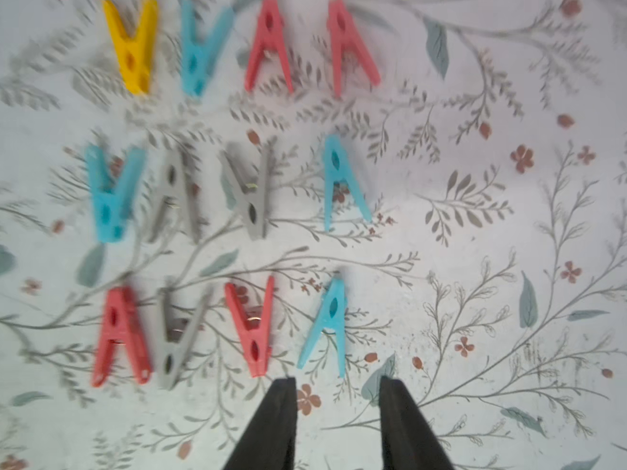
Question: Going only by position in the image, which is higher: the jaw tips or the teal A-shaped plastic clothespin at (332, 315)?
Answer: The teal A-shaped plastic clothespin at (332, 315) is higher in the image.

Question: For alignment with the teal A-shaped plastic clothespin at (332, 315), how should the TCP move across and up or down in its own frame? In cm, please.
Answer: It's 0.4 cm to the left and 5.6 cm down in the gripper's frame.

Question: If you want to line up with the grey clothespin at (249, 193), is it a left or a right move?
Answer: Should be left.

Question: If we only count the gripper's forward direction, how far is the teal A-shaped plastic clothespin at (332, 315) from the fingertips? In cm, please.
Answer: Roughly 9.5 cm ahead of the tips.

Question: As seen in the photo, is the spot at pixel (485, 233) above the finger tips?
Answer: Yep.

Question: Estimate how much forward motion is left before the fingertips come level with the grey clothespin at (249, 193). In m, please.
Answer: 0.118 m ahead.

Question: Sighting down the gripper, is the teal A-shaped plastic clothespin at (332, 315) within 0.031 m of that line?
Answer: Nope

